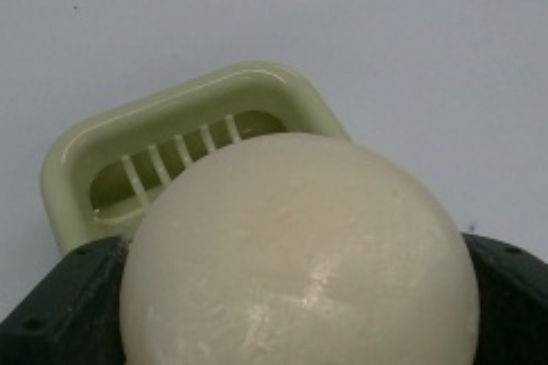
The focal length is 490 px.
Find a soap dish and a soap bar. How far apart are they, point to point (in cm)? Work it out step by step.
Soap dish: pixel (127, 152), depth ≈ 15.0 cm
Soap bar: pixel (298, 307), depth ≈ 7.4 cm
Difference across the image ≈ 5.7 cm
Depth difference = 15.0 - 7.4 = 7.6 cm
Distance = sqrt(difference across the image^2 + depth difference^2) = sqrt(5.7^2 + 7.6^2) = 9.5 cm
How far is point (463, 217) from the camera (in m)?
0.166
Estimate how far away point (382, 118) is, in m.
0.182
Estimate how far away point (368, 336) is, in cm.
7.4
